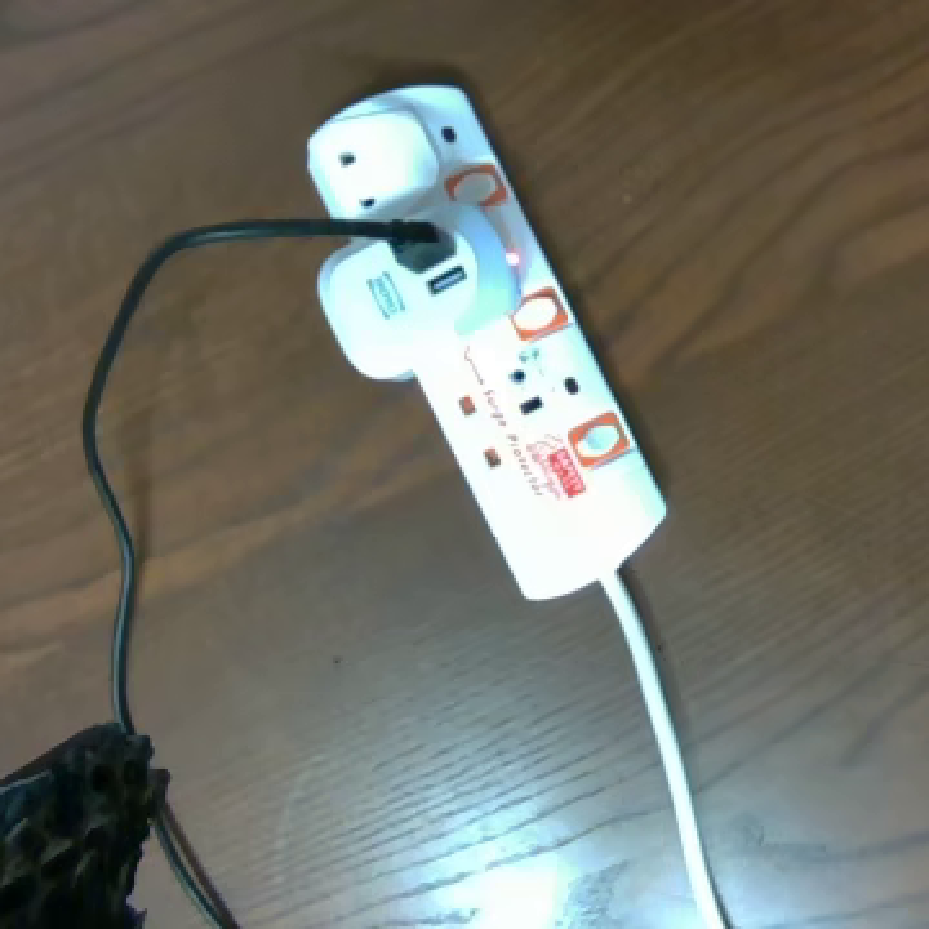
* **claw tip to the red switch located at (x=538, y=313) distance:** 9.6 inches
